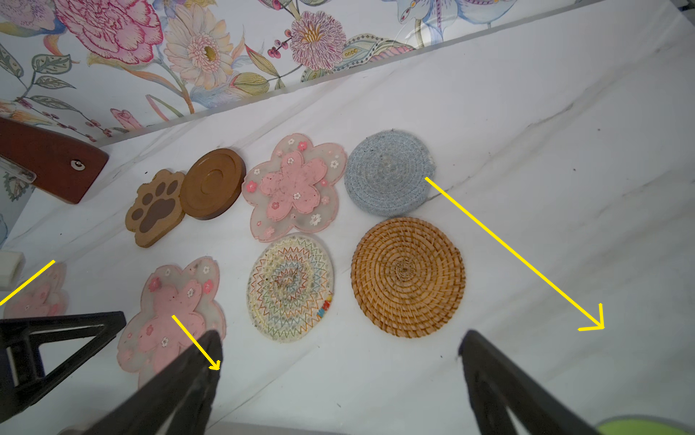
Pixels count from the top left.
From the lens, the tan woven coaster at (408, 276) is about 23.5 cm away.
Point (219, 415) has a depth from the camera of 24.3 cm.
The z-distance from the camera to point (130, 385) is 28.5 cm.
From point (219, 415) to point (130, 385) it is 13.3 cm.
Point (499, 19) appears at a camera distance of 34.7 cm.
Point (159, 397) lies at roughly 6.4 cm from the camera.
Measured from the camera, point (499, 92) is 28.8 cm away.
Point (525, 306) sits 20.3 cm from the camera.
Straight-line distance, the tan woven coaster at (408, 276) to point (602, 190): 18.7 cm.
